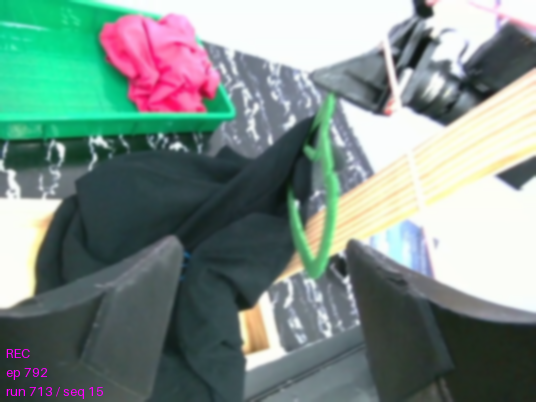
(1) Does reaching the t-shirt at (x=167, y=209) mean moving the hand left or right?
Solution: left
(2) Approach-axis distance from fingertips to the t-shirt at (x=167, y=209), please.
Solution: 177 mm
